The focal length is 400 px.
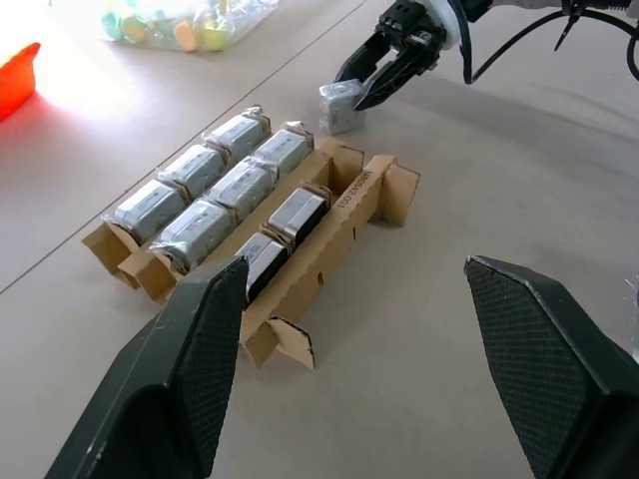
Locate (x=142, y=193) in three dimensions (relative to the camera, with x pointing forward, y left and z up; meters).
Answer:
(0.264, 0.120, 0.032)

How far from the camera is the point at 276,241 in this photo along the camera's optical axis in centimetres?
23.8

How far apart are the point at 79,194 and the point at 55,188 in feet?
0.085

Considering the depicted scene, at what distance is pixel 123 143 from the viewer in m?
0.372

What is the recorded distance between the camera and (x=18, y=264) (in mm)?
285

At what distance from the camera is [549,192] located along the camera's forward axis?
323mm

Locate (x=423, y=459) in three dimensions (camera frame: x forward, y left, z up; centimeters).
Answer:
(19.9, -5.3, -11.2)

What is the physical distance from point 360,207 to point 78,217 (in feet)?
0.743

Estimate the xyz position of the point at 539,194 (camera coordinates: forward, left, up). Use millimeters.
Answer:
(321, -181, 39)

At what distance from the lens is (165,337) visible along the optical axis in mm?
66

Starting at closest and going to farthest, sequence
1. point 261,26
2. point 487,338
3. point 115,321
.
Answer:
point 487,338
point 115,321
point 261,26

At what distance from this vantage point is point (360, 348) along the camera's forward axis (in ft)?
0.793

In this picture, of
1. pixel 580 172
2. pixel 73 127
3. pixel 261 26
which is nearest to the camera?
pixel 580 172

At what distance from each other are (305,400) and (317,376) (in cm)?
1.6

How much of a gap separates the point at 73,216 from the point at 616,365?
1.165 ft

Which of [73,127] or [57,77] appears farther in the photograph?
[57,77]

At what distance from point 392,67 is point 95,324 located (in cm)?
30.7

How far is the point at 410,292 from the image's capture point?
267 millimetres

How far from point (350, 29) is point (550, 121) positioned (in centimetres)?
27.7

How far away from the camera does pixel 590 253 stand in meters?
0.281

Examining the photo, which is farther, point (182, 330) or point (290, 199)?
point (290, 199)

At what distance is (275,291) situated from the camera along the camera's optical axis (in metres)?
0.226

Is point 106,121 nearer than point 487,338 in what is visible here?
No
